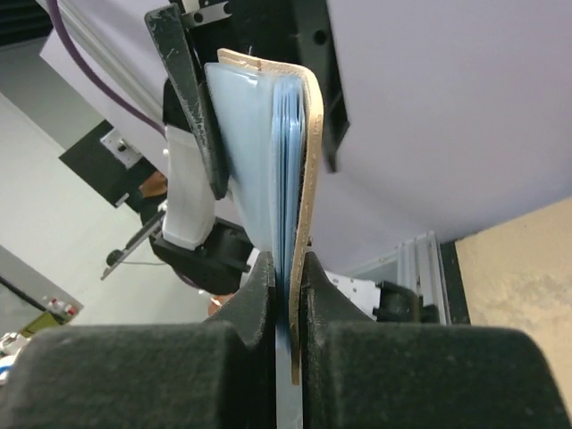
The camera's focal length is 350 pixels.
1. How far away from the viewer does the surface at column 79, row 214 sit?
2657 mm
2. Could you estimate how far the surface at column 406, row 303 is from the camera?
501 mm
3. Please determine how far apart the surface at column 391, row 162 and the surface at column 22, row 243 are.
2611 mm
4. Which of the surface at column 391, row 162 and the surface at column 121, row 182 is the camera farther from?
the surface at column 121, row 182
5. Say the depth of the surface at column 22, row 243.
2329 mm
